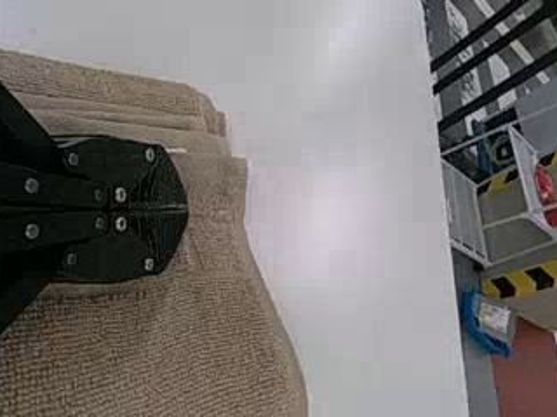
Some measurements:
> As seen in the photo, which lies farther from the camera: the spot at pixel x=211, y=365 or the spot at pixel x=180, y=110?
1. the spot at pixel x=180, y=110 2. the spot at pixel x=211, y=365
1
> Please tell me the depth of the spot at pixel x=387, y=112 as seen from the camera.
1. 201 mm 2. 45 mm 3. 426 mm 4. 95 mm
3
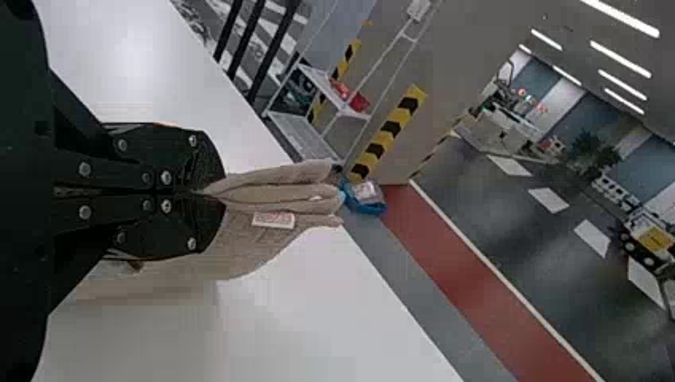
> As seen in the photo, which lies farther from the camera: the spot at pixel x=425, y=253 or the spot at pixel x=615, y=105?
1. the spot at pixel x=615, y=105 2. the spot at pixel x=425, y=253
1
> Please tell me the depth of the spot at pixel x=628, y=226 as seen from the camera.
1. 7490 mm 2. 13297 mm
1
